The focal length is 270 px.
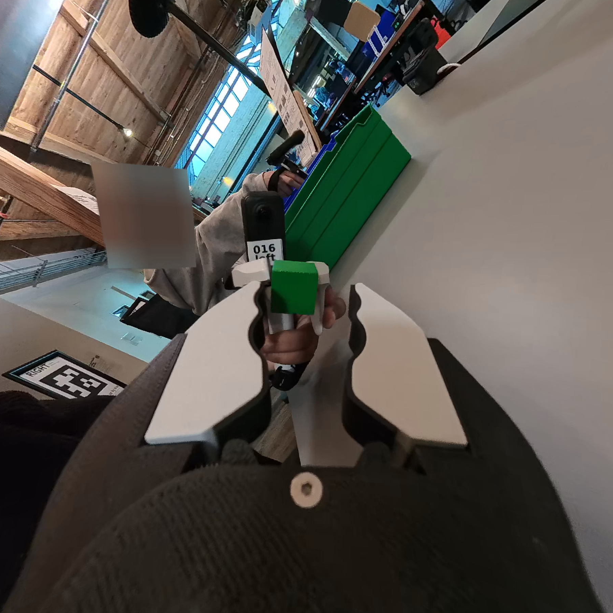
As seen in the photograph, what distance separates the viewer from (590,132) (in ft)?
0.582

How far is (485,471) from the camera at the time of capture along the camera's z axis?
5.8cm

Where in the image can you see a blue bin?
(292, 198)

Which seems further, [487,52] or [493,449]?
[487,52]

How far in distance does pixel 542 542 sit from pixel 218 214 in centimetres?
74.9

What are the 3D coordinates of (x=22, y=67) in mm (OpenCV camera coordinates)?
(-1708, -1439, 1627)

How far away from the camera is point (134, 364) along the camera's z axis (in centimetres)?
378.5

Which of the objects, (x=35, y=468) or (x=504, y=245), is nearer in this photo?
(x=504, y=245)

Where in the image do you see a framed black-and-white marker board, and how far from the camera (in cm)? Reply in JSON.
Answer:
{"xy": [66, 377], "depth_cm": 93.7}

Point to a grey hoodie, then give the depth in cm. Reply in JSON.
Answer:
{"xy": [208, 257], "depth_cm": 69.2}

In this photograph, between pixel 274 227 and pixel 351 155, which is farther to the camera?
pixel 351 155

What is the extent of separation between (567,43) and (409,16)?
87.37 inches

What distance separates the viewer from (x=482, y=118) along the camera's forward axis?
0.305m

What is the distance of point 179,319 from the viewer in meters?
1.283

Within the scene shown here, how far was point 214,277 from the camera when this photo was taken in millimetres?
723

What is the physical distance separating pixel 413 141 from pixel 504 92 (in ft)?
0.585

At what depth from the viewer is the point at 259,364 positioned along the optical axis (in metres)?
0.082

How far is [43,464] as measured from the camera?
0.845ft

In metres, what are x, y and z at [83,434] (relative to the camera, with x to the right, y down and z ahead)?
(-0.251, 0.144, 0.313)

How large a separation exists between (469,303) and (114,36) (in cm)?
521.9
